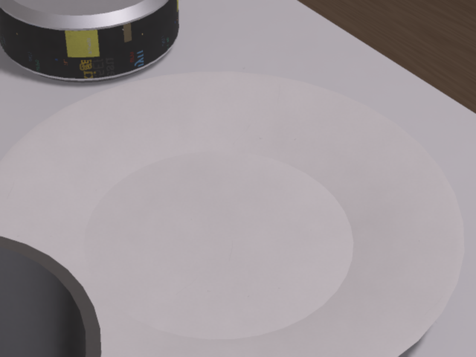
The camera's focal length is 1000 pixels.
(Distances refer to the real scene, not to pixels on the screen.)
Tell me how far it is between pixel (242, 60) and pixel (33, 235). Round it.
roughly 15 centimeters
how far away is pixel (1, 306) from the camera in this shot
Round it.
roughly 23 centimeters
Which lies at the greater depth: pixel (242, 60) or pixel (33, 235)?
pixel (242, 60)
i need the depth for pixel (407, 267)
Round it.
roughly 35 centimeters
